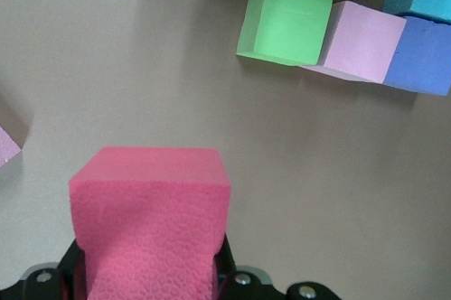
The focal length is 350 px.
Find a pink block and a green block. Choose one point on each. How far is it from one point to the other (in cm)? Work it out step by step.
Pink block: at (150, 205), depth ≈ 12.9 cm
Green block: at (285, 20), depth ≈ 30.2 cm
Offset in the image plane ≈ 16.0 cm
Depth offset = 30.2 - 12.9 = 17.3 cm
Total distance = √(offset in the image plane² + depth offset²) = √(16.0² + 17.3²) = 23.6 cm
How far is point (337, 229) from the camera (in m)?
0.411
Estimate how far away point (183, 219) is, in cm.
12.9
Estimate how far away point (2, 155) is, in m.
0.331
